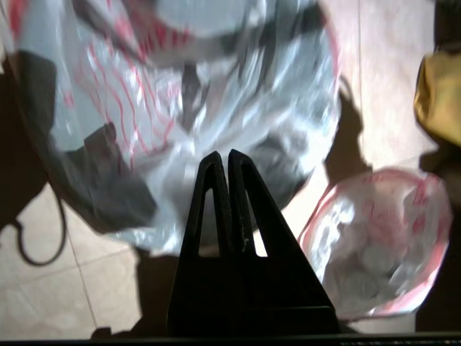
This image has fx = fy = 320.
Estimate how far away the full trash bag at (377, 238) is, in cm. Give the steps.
Physical span: about 26.2 cm
Edge pixels: (362, 173), (396, 315)
Span in the image = sqrt((396 - 362)^2 + (315 - 173)^2) = 146 px
Depth = focal length * physical span / span in the image = 320 * 26.2 / 146 = 57.4 cm
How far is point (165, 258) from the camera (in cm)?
54.9
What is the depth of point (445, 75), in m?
0.652
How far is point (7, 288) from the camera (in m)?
0.469
